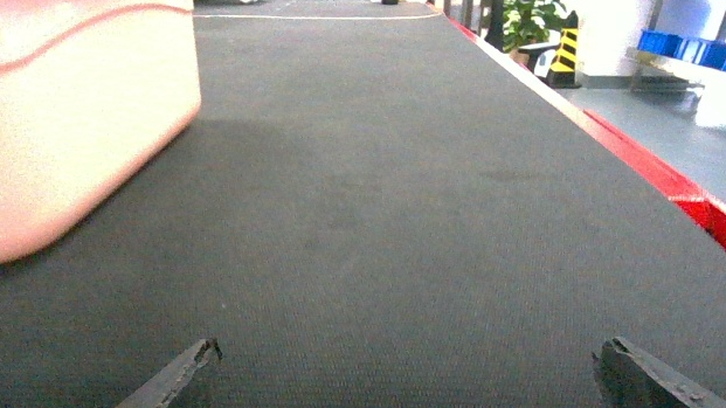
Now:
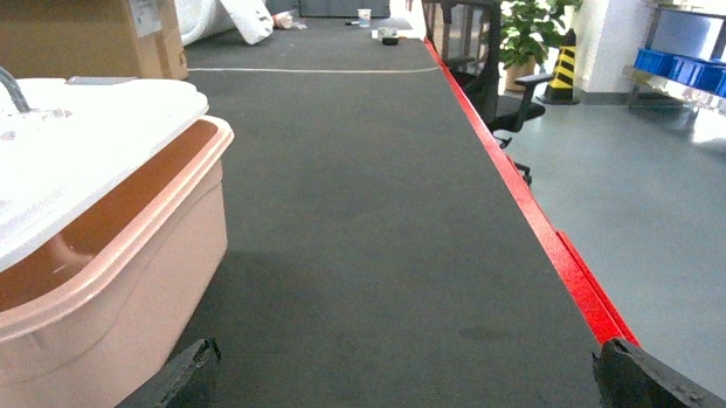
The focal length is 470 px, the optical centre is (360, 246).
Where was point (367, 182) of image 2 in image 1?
[366, 81]
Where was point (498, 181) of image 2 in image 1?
[513, 80]
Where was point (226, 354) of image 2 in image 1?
[190, 190]
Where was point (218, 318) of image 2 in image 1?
[184, 164]
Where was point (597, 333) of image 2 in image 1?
[648, 177]
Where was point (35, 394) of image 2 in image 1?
out of view
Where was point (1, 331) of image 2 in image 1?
out of view
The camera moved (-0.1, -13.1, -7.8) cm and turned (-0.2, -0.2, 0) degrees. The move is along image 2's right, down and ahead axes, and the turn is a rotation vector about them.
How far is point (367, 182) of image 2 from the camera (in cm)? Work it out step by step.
Same point in image 1: (366, 81)
Lens distortion: small
Without the rotation = (366, 81) rotated by (0.2, 0.2, 0) degrees = (368, 79)
Parallax in y = 79 − 182 = -103 px
Pixels from centre = 79 − 246 = -167 px
Depth = (focal length × move down − pixels from centre × move ahead) ÷ parallax = (470 × (-13.1) − (-167) × (-7.8)) ÷ (-103) = (-6157 − 1302.6) ÷ (-103) = -7459.6 ÷ (-103) = 72.4 cm
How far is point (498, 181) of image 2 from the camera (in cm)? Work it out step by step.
Same point in image 1: (513, 80)
Lens distortion: small
Without the rotation = (513, 80) rotated by (0.2, 0.2, 0) degrees = (515, 78)
Parallax in y = 78 − 181 = -103 px
Pixels from centre = 78 − 246 = -168 px
Depth = (focal length × move down − pixels from centre × move ahead) ÷ parallax = (470 × (-13.1) − (-168) × (-7.8)) ÷ (-103) = (-6157 − 1310.4) ÷ (-103) = -7467.4 ÷ (-103) = 72.5 cm
